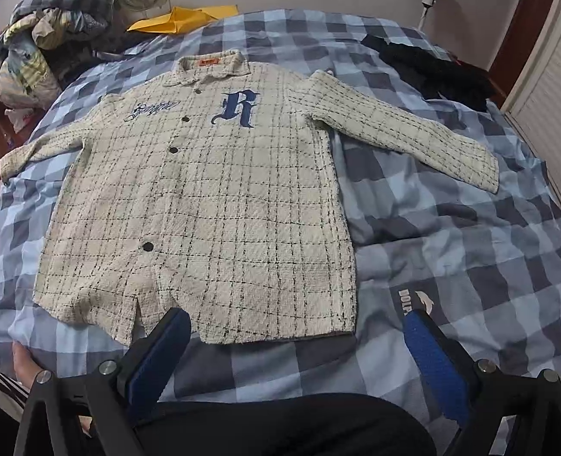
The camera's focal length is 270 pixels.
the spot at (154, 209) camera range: 0.342 meters.
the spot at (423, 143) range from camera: 0.400 meters.
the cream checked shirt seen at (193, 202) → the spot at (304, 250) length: 0.167 meters.
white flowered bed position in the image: Not found.
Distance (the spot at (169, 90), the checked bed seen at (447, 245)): 0.622 meters.
